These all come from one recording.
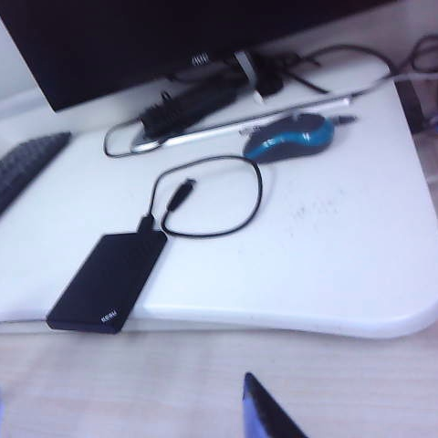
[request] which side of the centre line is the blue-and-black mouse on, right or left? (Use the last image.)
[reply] Right.
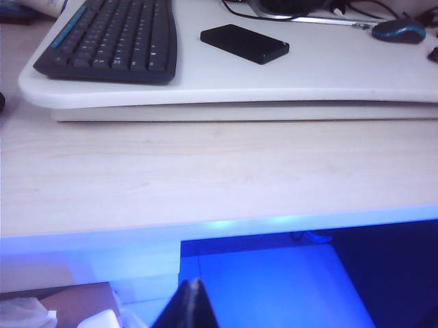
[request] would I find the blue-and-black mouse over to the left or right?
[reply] Right.
